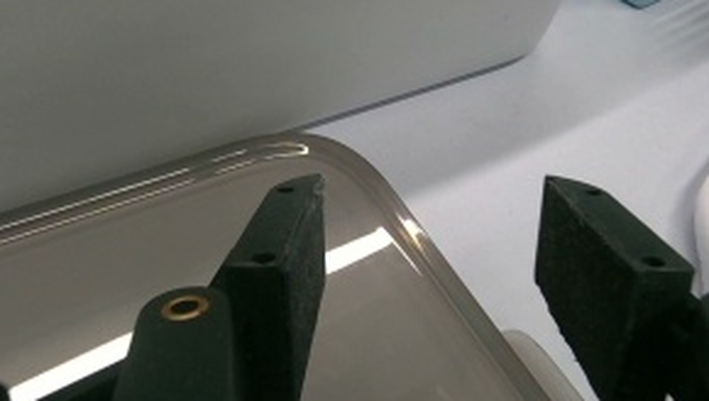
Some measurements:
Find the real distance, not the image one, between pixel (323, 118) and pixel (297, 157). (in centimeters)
2.2 centimeters
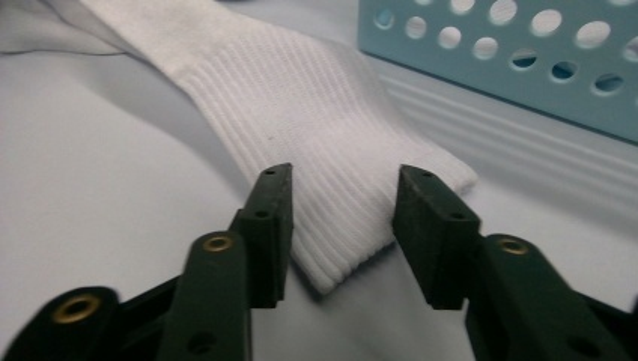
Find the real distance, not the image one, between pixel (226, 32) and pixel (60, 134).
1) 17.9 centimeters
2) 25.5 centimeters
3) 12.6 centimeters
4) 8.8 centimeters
4
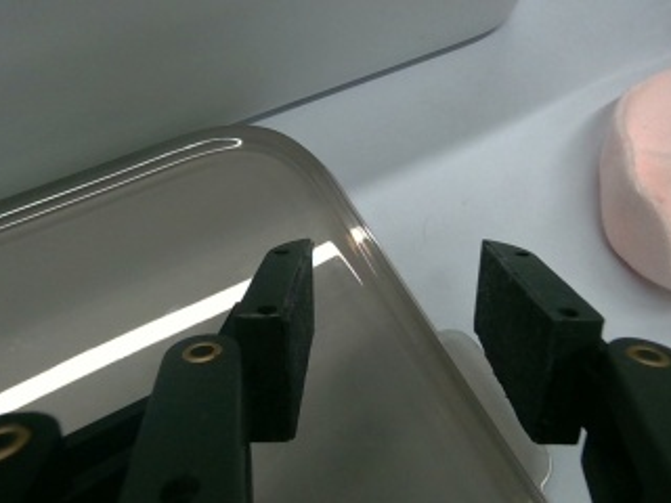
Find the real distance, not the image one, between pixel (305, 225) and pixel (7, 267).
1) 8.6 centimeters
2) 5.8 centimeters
1
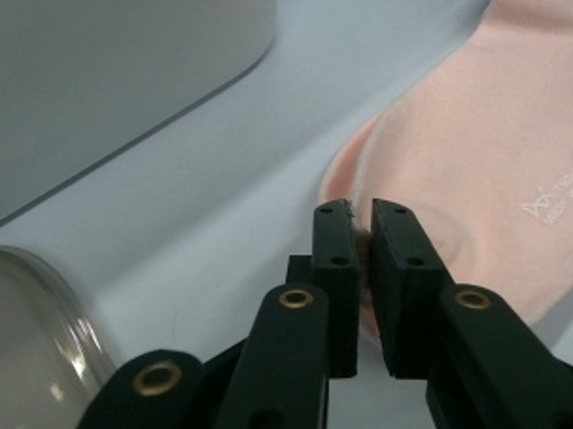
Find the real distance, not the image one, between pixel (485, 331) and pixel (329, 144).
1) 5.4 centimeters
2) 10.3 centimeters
2
